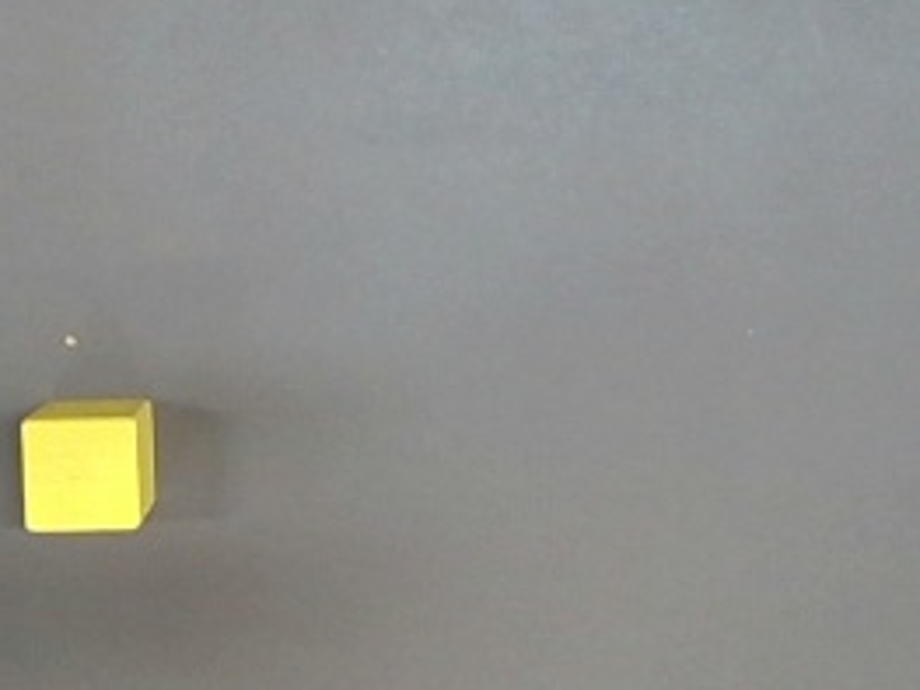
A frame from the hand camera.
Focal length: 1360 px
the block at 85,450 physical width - 5.3 centimetres
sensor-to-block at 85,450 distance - 56.5 centimetres
